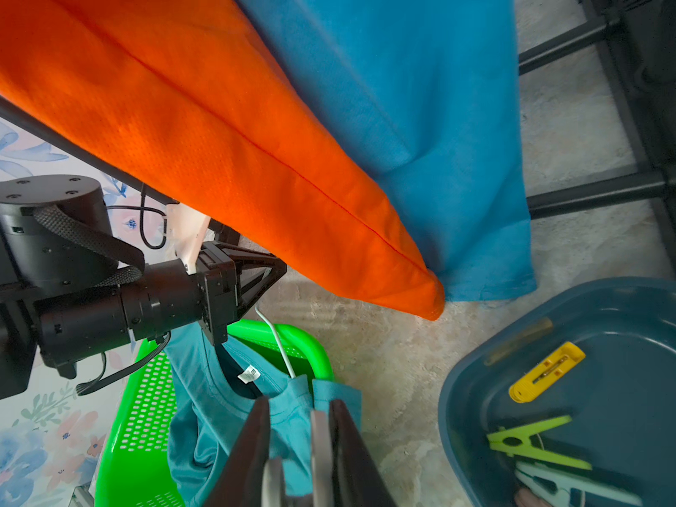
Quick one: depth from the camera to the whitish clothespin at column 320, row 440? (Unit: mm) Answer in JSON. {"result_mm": 74}
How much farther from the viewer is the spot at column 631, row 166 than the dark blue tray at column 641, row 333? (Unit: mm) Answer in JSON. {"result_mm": 48}
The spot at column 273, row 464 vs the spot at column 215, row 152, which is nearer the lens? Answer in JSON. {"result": "spot at column 273, row 464"}
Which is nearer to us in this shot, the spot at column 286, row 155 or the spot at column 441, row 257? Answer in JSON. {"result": "spot at column 286, row 155"}
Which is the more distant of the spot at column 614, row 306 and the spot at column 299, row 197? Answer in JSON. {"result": "spot at column 614, row 306"}
